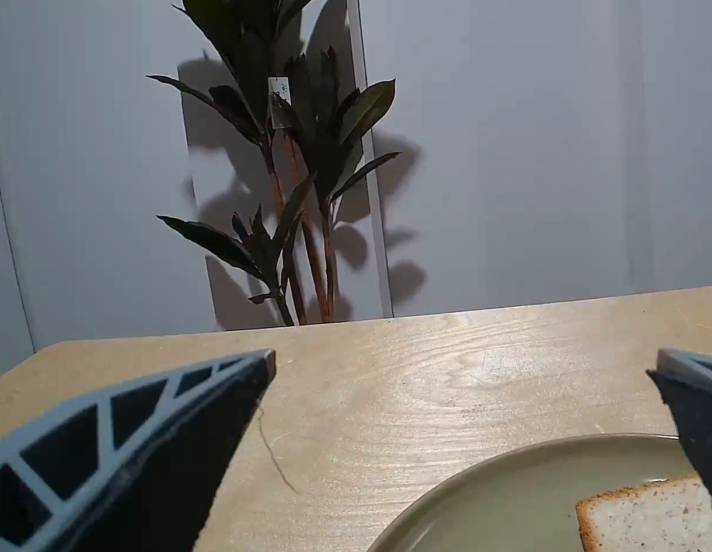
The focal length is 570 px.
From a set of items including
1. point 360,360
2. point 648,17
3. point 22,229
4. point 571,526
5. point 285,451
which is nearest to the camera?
point 571,526

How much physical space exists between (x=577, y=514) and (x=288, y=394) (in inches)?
9.09

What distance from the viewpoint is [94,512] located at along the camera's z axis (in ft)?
0.262

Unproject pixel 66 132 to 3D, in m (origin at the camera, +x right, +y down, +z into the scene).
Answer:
(-0.949, -0.447, 1.877)

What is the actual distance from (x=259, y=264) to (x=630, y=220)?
1.108 m

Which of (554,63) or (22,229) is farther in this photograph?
(22,229)

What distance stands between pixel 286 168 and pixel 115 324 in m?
0.901

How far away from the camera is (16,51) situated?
1.830 metres

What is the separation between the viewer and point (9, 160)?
194.2 cm

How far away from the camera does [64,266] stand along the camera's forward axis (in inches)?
79.32

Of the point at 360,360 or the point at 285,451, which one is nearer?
the point at 285,451

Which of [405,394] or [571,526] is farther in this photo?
[405,394]

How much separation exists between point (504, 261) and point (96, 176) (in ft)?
4.407

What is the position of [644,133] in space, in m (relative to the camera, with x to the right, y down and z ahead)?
(0.793, -0.388, 1.437)

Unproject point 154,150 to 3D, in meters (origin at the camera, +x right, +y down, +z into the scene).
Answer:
(-0.642, -0.387, 1.842)

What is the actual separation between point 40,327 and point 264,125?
4.065 ft

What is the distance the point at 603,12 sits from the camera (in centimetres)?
151.6

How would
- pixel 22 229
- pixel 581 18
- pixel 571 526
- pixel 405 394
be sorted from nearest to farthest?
pixel 571 526 → pixel 405 394 → pixel 581 18 → pixel 22 229

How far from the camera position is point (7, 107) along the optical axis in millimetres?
1891

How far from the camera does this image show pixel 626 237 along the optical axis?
169.2cm

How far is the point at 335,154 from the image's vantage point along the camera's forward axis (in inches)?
58.80

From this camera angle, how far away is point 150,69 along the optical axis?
5.814 ft

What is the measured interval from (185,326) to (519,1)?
149.1 centimetres
